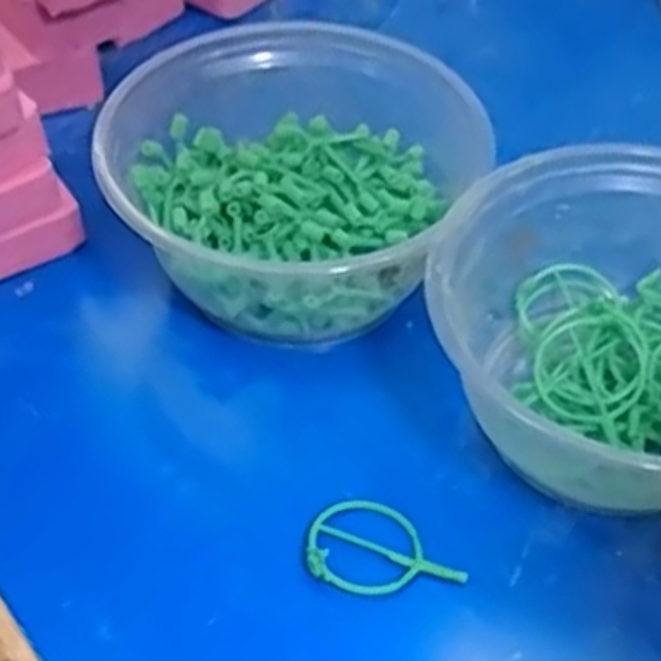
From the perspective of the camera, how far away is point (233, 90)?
404mm

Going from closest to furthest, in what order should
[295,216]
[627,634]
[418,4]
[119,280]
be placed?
[627,634] → [295,216] → [119,280] → [418,4]

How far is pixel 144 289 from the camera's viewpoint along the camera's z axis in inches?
16.26

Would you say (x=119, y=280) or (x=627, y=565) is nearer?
(x=627, y=565)

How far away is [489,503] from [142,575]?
4.52 inches

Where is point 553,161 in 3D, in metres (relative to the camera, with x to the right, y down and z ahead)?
(0.075, -0.056, 0.353)

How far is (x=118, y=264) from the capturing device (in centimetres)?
42.2

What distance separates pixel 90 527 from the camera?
12.82 inches

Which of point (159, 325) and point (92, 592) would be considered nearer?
point (92, 592)

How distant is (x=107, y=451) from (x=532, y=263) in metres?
0.16

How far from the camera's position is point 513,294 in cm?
37.1

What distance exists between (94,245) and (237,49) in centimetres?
9.5

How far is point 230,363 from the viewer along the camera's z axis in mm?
388

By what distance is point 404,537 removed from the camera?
320mm

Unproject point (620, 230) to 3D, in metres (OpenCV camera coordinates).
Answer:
(0.104, -0.035, 0.370)

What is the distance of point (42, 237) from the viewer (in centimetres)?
40.2

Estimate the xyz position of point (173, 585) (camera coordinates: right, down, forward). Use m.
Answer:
(-0.049, 0.079, 0.310)

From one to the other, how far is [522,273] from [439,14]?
0.696ft

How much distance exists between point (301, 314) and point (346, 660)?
0.13 m

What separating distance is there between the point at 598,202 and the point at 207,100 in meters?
0.15

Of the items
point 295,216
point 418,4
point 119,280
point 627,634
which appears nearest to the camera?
point 627,634

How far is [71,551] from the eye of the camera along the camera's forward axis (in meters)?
0.32
